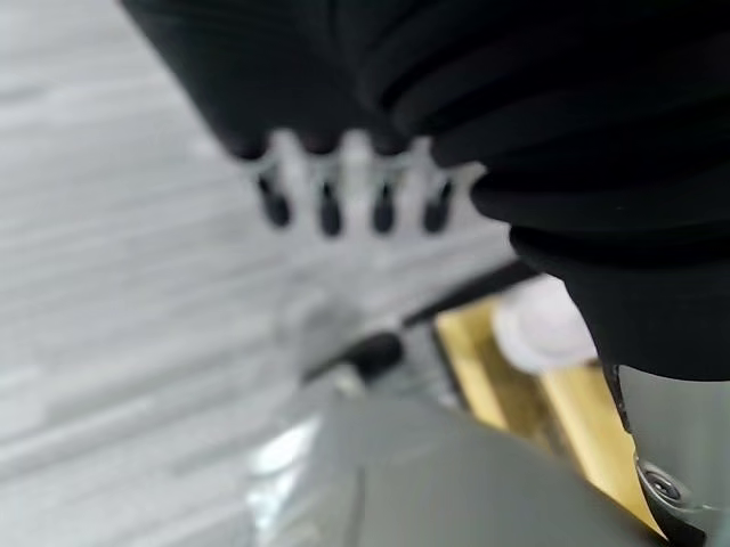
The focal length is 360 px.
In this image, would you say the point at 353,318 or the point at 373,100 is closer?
the point at 373,100

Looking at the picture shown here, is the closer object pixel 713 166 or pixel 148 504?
pixel 713 166

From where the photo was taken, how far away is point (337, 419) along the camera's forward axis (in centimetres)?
22.5

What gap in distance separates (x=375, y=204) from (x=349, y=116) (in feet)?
0.174

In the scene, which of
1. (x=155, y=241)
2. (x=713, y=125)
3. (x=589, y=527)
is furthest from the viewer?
(x=155, y=241)

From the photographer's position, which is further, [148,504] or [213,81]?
[148,504]

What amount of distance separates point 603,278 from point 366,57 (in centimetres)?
8.4

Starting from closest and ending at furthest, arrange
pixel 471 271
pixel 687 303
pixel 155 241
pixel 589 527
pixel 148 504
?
pixel 687 303
pixel 589 527
pixel 148 504
pixel 155 241
pixel 471 271

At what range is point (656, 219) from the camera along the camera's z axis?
7.1 centimetres

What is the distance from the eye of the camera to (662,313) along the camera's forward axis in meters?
0.101

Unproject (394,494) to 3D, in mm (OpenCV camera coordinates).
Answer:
(9, 84, 151)

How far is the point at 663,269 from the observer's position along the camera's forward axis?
89 millimetres

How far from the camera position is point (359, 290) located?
646 mm

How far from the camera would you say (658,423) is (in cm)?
12.5

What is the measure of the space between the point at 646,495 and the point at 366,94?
196 millimetres

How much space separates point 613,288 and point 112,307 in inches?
26.02

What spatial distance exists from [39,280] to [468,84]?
712mm

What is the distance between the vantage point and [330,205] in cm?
14.1

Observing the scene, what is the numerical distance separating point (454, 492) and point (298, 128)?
0.460 ft

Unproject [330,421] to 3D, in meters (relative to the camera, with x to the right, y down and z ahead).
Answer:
(-0.027, 0.082, 0.229)

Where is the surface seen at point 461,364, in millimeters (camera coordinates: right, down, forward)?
(141, 112, 567)

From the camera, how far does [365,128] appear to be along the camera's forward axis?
3.81 inches

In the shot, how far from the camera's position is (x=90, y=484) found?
0.502 m
